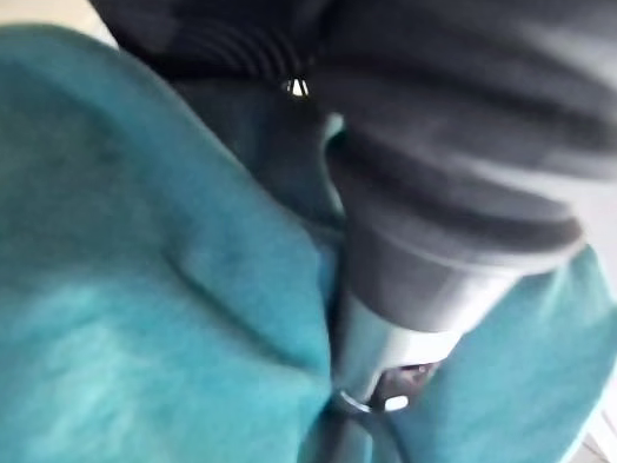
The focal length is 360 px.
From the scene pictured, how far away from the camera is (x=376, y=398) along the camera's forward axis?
87mm

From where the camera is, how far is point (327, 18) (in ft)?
0.26

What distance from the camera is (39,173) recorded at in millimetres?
64

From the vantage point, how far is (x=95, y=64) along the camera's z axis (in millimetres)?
68

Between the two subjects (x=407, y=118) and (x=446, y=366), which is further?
(x=446, y=366)

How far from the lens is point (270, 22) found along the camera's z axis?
0.10 m

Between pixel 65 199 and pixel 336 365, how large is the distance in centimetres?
6.6

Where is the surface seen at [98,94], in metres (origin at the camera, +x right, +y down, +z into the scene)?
(-0.040, -0.026, 0.069)

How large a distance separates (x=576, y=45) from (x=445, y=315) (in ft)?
0.15

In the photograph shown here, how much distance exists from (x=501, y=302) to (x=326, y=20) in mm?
79

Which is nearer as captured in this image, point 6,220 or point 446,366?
point 6,220

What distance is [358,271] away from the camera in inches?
2.73

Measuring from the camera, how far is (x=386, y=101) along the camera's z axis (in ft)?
0.17

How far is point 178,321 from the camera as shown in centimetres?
6.6

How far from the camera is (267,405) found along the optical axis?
70 mm

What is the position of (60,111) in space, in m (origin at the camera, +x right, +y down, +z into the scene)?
(-0.046, -0.022, 0.068)

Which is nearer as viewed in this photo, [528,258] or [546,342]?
[528,258]

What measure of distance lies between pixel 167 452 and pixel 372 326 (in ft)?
0.15

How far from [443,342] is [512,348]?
2.7 centimetres

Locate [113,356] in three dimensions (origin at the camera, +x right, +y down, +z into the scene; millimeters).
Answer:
(-34, 22, 62)
